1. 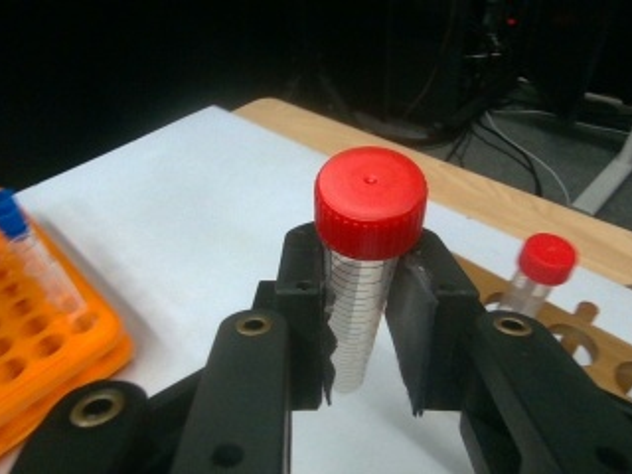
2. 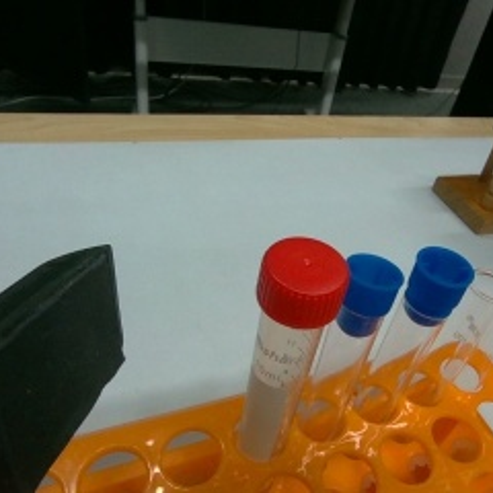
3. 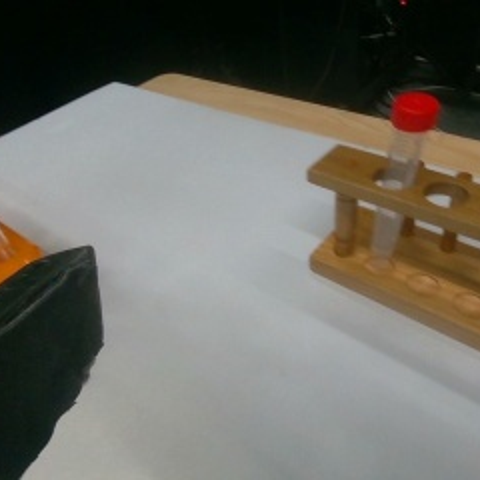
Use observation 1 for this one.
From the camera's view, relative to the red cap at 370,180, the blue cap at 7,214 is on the left.
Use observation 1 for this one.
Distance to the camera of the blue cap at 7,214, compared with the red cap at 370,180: farther.
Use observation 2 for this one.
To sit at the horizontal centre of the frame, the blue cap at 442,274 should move left.
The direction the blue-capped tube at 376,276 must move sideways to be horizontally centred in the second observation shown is left.
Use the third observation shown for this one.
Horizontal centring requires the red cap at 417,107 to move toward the left.
